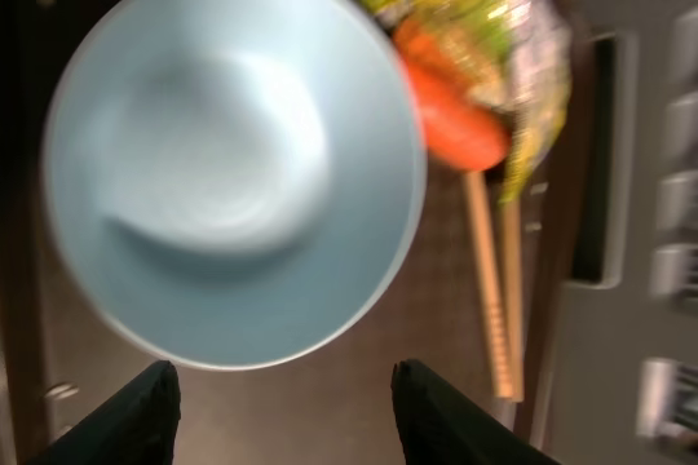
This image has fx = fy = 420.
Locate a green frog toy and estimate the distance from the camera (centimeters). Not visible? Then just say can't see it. can't see it
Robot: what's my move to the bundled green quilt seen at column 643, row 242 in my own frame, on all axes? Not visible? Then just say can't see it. can't see it
Locate the small light-blue bowl and estimate the distance from the camera (centimeters). Not visible? Then just say can't see it. column 226, row 182, 16.7 cm
